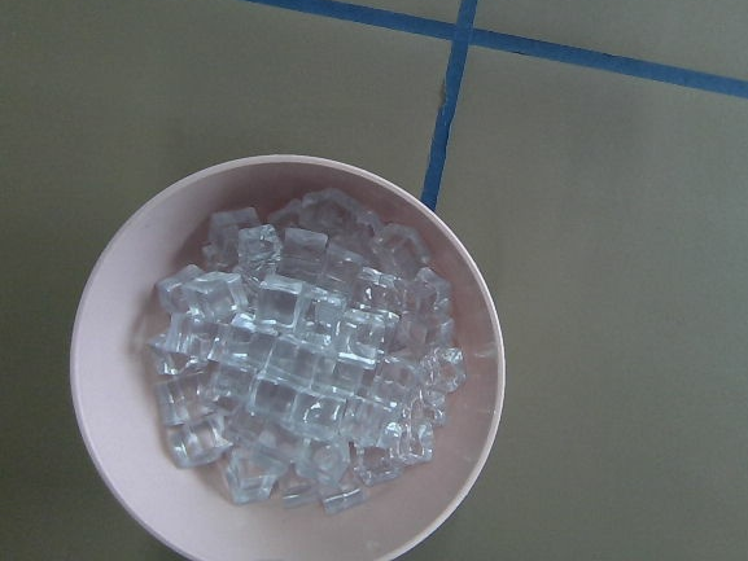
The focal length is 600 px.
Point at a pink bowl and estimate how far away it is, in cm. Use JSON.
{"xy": [179, 505], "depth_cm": 30.6}
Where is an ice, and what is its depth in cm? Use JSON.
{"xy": [197, 443], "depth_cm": 32.7}
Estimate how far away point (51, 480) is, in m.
0.38
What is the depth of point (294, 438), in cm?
32.4
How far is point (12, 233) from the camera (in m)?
0.37
